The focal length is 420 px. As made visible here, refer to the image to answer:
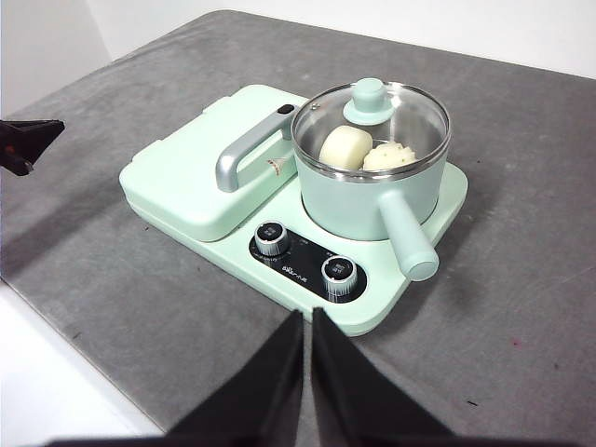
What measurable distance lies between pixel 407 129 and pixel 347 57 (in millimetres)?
446

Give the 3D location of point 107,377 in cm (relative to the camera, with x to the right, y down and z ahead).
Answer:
(-19.5, 15.3, 41.6)

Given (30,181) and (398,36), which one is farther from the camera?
(398,36)

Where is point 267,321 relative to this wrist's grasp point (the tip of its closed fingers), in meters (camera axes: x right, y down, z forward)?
(-0.040, 0.075, 0.317)

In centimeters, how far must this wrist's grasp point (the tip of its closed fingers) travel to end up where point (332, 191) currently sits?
27.9

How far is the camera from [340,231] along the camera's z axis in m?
0.431

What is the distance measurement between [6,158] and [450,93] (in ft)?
2.091

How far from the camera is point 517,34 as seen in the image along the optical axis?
0.719m

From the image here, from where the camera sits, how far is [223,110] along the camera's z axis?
57.3 centimetres

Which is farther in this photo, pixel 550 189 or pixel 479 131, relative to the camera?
pixel 479 131

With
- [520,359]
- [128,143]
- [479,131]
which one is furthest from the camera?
[128,143]

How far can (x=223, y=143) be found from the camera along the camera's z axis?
1.692ft

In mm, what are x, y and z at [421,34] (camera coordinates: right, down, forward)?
(225, -365, 821)

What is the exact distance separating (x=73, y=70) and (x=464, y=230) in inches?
60.04

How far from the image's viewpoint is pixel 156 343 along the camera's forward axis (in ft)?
1.433

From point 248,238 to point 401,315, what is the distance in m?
0.179

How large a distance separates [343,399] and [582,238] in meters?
0.498

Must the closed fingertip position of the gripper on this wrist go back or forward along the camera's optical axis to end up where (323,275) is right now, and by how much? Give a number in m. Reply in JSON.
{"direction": "forward", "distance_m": 0.261}

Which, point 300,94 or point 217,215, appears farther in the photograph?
point 300,94

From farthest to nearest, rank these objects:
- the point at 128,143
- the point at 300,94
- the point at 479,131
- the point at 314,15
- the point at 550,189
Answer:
the point at 314,15 → the point at 300,94 → the point at 128,143 → the point at 479,131 → the point at 550,189

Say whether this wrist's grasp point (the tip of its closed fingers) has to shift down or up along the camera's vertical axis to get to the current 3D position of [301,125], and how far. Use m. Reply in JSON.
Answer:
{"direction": "up", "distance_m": 0.131}

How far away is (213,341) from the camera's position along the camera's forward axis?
1.414ft

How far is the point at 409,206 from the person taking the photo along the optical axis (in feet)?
1.247

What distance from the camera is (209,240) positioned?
0.448 m

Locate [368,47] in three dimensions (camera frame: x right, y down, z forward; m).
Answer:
(0.127, -0.352, 0.849)

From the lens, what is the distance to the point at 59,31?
55.41 inches

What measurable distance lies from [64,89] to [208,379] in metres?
0.732
